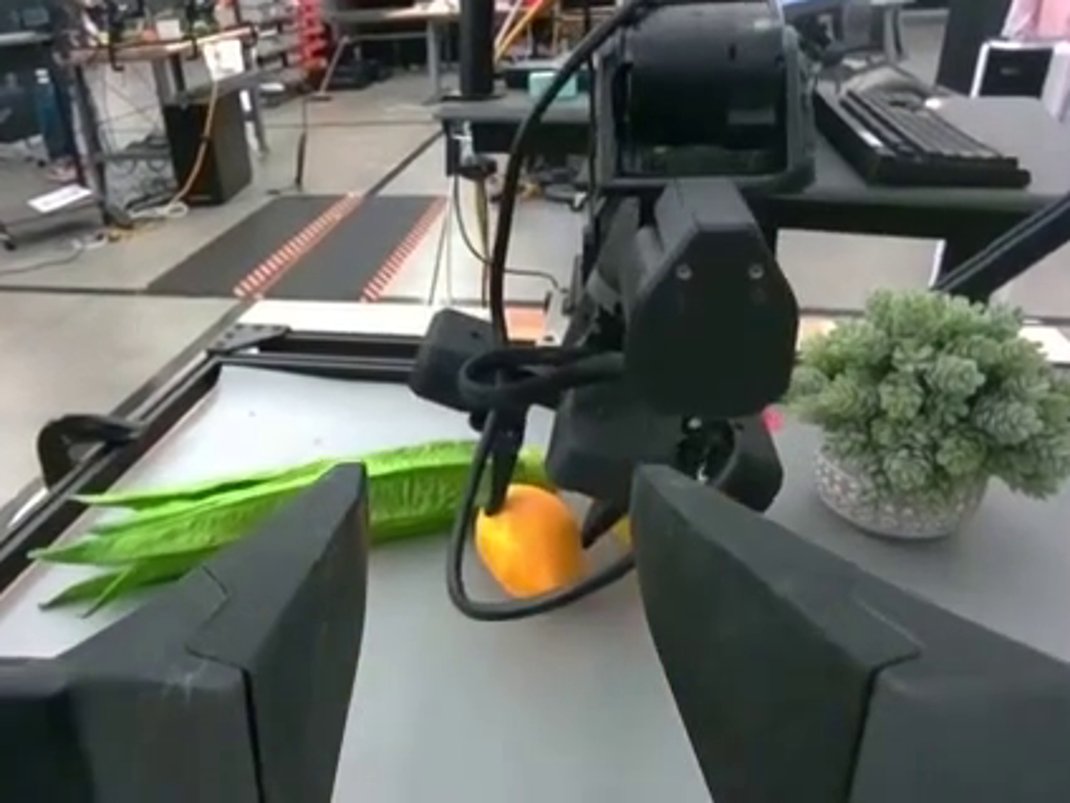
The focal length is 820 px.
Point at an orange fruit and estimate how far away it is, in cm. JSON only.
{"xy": [531, 551], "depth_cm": 42.8}
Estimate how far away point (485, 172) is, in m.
1.20
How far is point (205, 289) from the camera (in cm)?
321.8
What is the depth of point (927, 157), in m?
0.88
